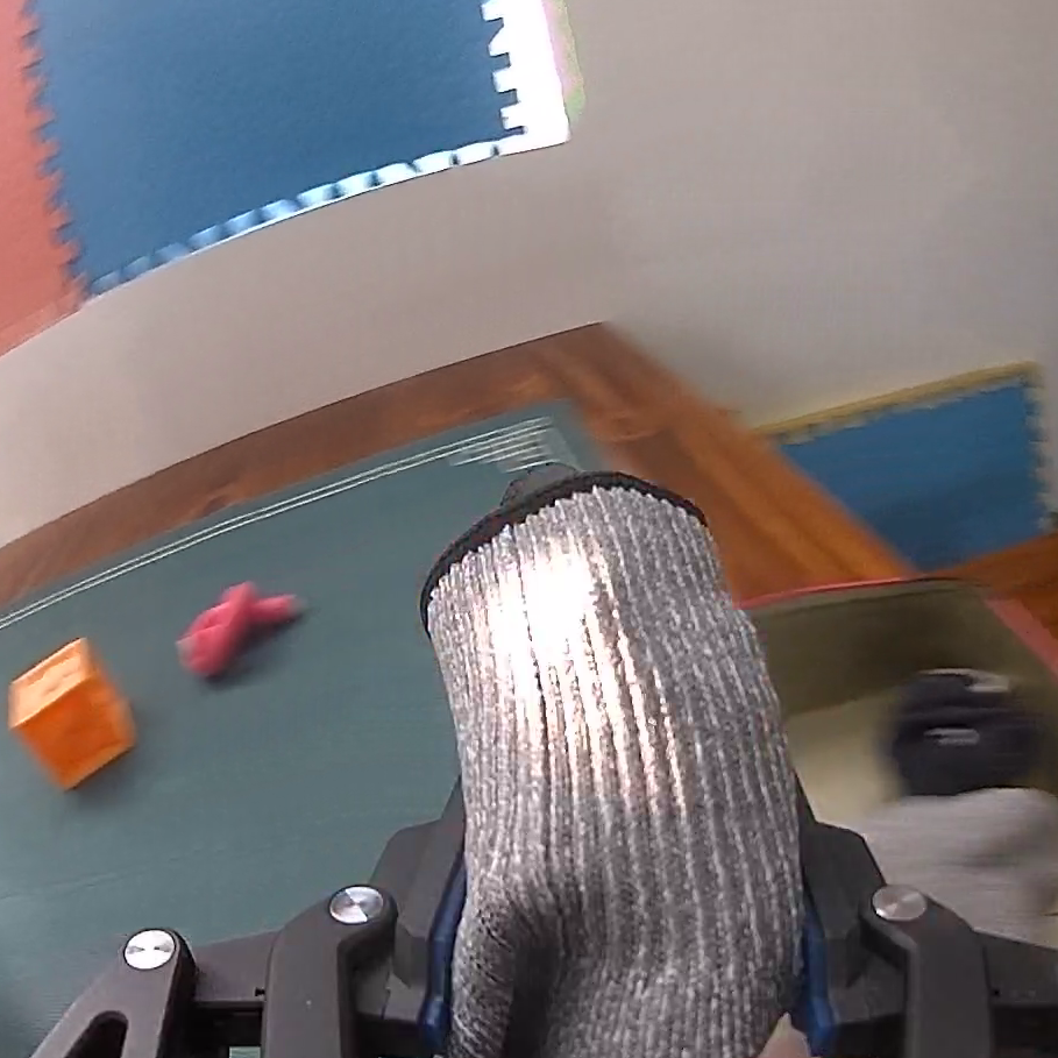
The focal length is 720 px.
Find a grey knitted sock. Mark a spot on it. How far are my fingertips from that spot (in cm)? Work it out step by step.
Where the fingertips would meet: pixel (629, 781), depth ≈ 12.9 cm
Grey knitted sock: pixel (629, 932), depth ≈ 7.3 cm
Ahead = object depth - fingertip depth = 7.3 - 12.9 = -5.6 cm
Right of the fingertips ≈ 0.0 cm
Down from the fingertips ≈ 0.2 cm
Straight-line distance = sqrt(ahead^2 + right^2 + down^2) = sqrt((-5.6)^2 + 0.0^2 + 0.2^2) = 5.6 cm
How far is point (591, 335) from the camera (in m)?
0.775
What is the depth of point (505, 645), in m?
0.100
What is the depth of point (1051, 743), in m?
0.219
